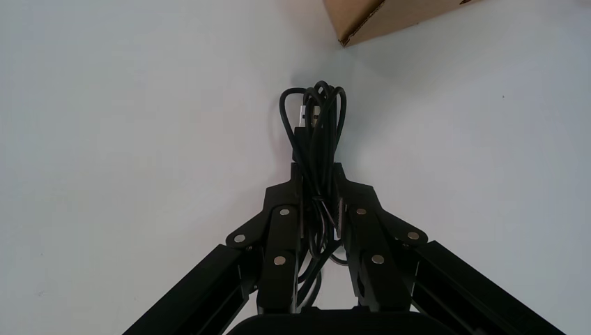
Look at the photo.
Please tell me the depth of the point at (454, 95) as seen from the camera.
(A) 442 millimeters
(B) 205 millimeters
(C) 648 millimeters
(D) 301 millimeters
B
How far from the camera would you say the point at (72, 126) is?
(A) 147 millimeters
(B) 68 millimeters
A
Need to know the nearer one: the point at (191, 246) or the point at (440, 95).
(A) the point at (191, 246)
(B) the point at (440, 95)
A
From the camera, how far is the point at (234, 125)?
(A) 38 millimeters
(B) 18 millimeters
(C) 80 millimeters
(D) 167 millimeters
D
